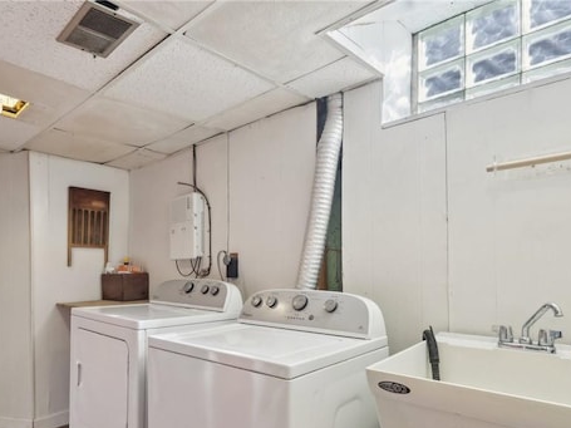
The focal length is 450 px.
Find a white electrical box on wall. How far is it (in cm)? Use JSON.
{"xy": [187, 227], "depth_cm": 302.6}
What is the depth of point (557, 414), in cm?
126.4
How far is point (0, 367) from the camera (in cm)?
322.6
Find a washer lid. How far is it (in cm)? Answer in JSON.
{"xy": [264, 348], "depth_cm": 173.4}
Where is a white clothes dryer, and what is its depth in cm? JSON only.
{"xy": [124, 385], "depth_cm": 209.4}
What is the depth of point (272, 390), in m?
1.52
